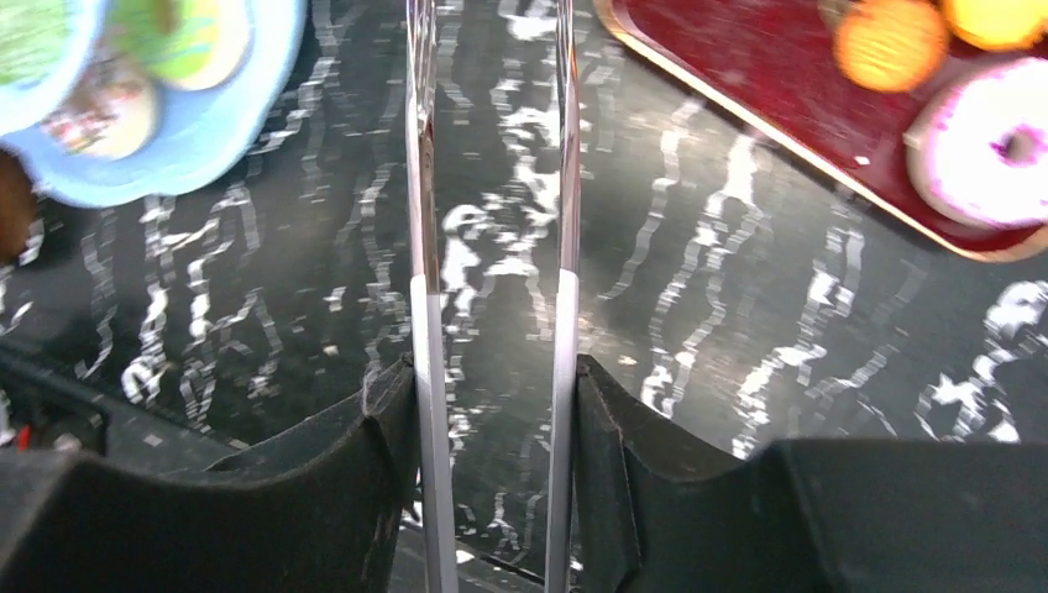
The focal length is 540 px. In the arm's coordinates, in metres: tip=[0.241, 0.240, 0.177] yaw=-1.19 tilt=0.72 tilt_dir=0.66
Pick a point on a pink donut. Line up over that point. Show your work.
Pink donut: at (976, 138)
Where the gripper would land: (573, 281)
Offset right in the picture ≈ 0.175 m
Offset up in the picture ≈ 0.071 m
Picture right, in the arm's axes = (cos(yaw), sin(yaw)) = (cos(-1.19), sin(-1.19)) = (0.372, -0.928)
Picture up, in the arm's axes = (-sin(yaw), cos(yaw)) = (0.928, 0.372)
Move = offset right * picture right + offset up * picture up = 0.175 * (0.372, -0.928) + 0.071 * (0.928, 0.372) = (0.131, -0.136) m
New position = tip + move = (0.241, 0.240) + (0.131, -0.136) = (0.372, 0.104) m
Length of the move = sqrt(0.131^2 + (-0.136)^2) = 0.189 m
Lined up already (within 0.02 m)? 0.189 >= 0.02, so no
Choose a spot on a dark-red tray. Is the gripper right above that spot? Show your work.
Dark-red tray: at (748, 48)
Where the gripper would land: (573, 281)
Offset right in the picture ≈ 0.085 m
Offset up in the picture ≈ 0.119 m
Picture right, in the arm's axes = (cos(yaw), sin(yaw)) = (cos(-1.19), sin(-1.19)) = (0.372, -0.928)
Picture up, in the arm's axes = (-sin(yaw), cos(yaw)) = (0.928, 0.372)
Move = offset right * picture right + offset up * picture up = 0.085 * (0.372, -0.928) + 0.119 * (0.928, 0.372) = (0.142, -0.035) m
New position = tip + move = (0.241, 0.240) + (0.142, -0.035) = (0.383, 0.205) m
Length of the move = sqrt(0.142^2 + (-0.035)^2) = 0.146 m
Lined up (within 0.02 m)? 0.146 >= 0.02, so no
